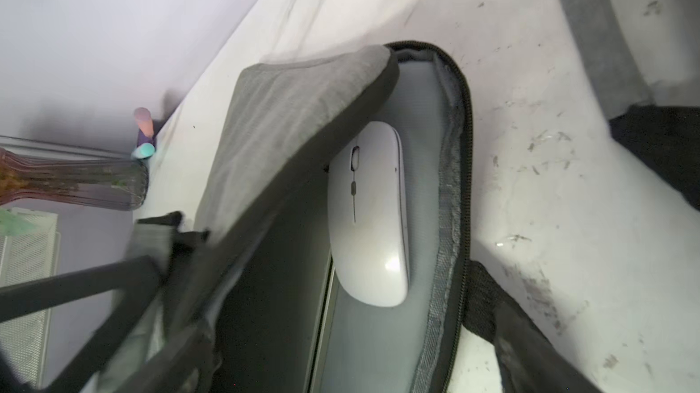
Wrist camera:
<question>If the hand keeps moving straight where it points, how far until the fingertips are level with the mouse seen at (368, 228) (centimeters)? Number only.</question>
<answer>9.2</answer>
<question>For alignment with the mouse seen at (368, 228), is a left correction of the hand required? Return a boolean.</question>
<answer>false</answer>
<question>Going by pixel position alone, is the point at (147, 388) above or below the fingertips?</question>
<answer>below</answer>
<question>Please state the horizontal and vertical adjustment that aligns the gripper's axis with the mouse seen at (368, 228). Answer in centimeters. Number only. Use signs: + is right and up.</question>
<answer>1.0, -3.1</answer>
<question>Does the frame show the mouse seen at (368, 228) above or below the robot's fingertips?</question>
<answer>above</answer>
